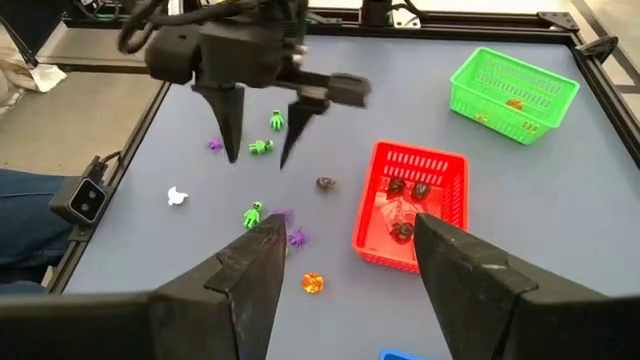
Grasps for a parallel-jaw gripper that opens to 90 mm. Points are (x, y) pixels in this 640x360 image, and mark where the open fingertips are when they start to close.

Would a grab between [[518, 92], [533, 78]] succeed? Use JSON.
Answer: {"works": true}

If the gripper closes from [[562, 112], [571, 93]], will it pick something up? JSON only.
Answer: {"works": false, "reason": "finger_hits_object"}

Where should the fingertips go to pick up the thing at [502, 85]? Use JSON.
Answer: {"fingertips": [[540, 113], [567, 122]]}

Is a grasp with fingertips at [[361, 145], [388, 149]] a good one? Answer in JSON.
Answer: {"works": false, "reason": "slips"}

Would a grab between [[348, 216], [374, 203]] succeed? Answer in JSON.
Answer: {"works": true}

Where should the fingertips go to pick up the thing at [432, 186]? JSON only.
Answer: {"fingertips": [[440, 218], [467, 225]]}

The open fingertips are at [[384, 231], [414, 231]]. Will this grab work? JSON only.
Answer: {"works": true}

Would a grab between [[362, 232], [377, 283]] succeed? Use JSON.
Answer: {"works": false, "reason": "misses"}

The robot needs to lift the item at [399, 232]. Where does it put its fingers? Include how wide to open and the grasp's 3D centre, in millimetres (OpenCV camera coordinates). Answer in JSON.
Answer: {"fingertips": [[383, 231], [415, 232]], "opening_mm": 39, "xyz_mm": [99, 65, 395]}

